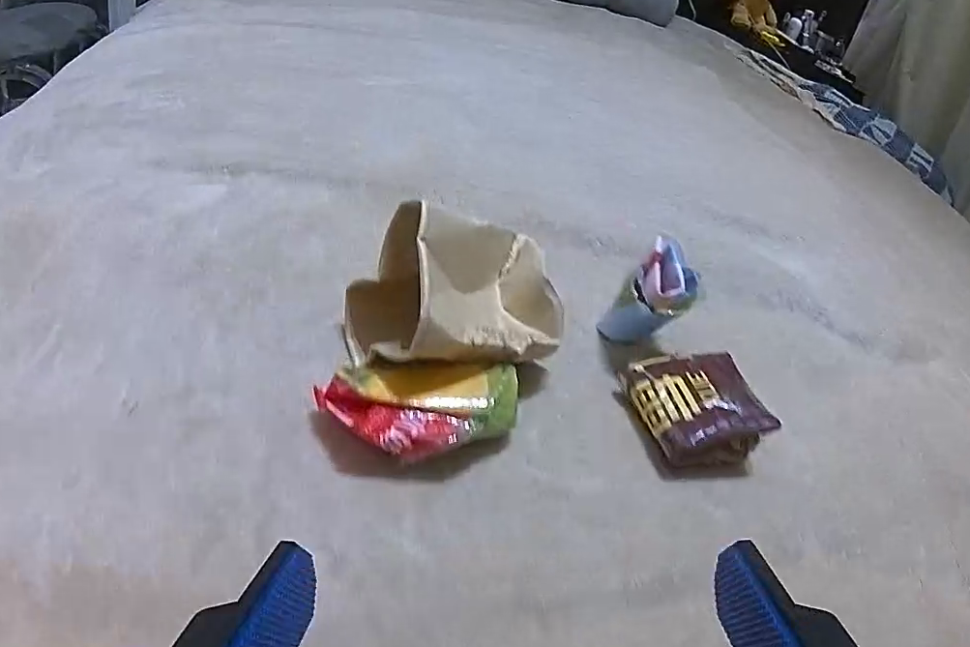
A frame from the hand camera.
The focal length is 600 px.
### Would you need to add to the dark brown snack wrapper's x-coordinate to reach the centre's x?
no

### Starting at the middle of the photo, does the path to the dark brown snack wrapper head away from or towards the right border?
towards

